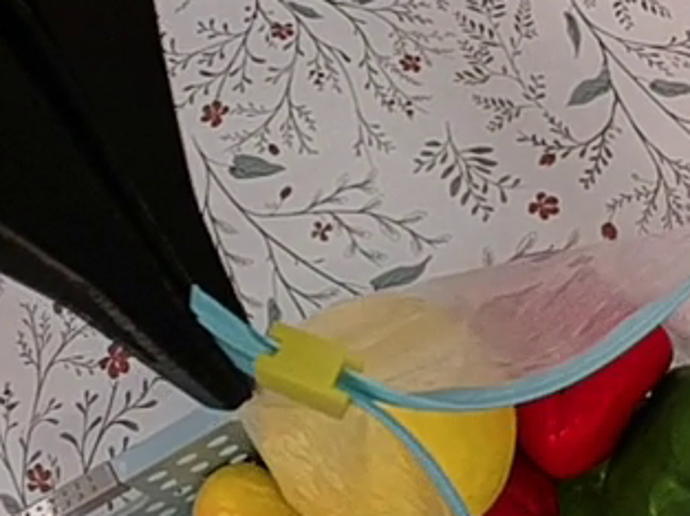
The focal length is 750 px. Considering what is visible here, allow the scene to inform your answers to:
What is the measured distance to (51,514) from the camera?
0.902ft

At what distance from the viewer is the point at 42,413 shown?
382 millimetres

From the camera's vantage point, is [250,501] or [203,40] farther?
[203,40]

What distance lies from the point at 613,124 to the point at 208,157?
24.5 centimetres

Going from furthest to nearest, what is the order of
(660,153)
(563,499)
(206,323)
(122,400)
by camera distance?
(660,153) > (122,400) > (563,499) > (206,323)

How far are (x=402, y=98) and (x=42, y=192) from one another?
0.373 meters

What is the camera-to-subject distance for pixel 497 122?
43.5 cm

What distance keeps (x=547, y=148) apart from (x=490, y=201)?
5.1 cm

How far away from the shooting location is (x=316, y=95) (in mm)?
455

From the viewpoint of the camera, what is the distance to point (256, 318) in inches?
15.58

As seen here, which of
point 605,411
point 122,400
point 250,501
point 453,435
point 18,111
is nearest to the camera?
point 18,111

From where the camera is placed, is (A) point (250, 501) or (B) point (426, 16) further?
(B) point (426, 16)

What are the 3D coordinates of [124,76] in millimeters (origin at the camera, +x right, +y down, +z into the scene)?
(-31, -25, 99)

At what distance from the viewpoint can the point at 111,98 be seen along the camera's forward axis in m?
0.099

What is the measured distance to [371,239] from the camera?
40.9 centimetres

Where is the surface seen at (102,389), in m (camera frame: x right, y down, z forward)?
(-0.130, 0.070, 0.385)

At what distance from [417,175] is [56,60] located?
0.340 m

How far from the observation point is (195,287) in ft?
0.368

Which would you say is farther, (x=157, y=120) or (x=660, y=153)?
(x=660, y=153)

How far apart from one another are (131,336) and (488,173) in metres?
0.326

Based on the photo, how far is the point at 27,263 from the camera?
124 millimetres

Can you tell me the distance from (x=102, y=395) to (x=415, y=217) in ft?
0.644

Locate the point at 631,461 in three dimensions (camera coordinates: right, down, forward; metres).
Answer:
(0.096, 0.070, 0.236)
